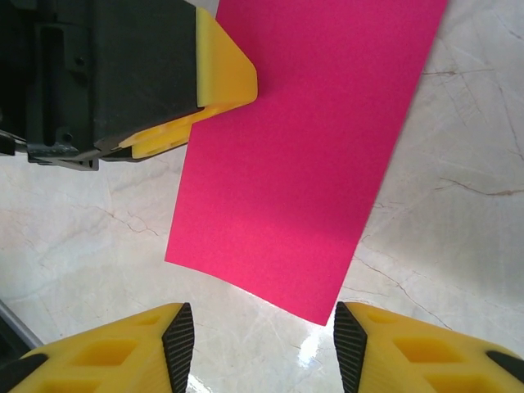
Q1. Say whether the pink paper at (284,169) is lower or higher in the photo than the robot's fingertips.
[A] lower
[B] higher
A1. B

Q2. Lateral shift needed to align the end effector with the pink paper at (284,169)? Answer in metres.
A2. 0.012 m right

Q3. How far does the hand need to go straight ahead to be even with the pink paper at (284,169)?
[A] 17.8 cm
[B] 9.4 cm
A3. B

